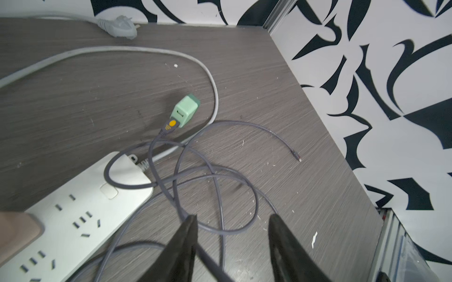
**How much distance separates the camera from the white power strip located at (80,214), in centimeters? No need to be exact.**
17 centimeters

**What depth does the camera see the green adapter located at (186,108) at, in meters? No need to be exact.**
0.24 meters

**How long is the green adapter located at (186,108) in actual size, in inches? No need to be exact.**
2 inches

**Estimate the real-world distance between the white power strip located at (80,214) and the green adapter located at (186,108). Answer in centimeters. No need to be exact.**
17 centimeters

